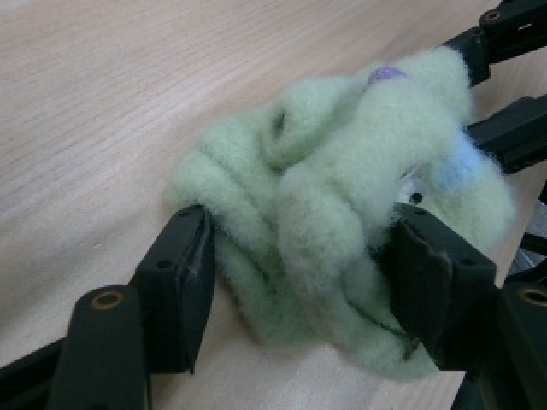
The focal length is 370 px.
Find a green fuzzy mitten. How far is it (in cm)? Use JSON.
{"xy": [298, 171], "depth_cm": 8.1}
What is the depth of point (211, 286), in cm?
9.2
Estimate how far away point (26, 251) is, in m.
0.089
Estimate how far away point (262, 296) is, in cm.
10.4
